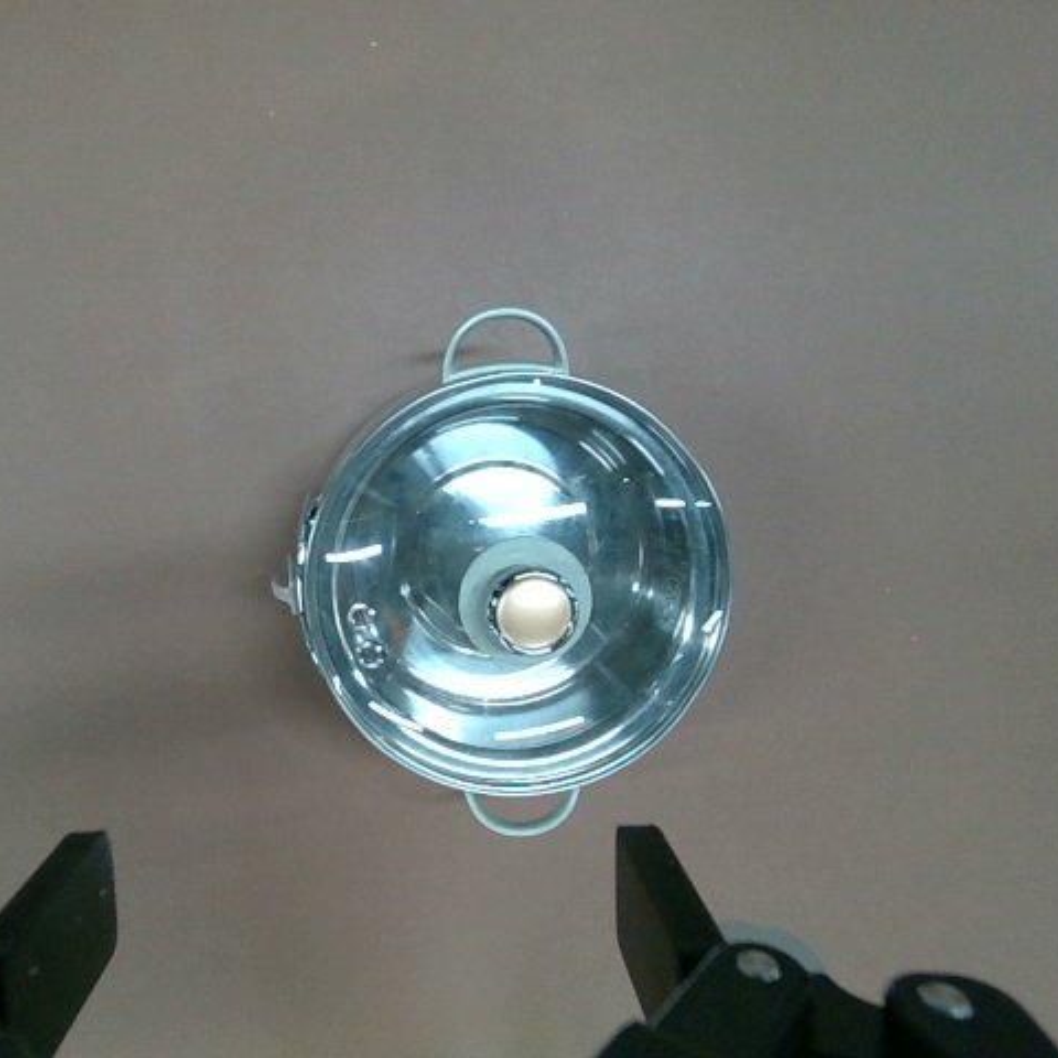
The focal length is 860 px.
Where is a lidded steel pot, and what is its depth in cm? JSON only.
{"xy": [516, 583], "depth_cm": 43.9}
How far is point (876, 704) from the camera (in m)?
0.638
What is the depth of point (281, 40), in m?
0.560
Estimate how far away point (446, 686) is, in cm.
51.5
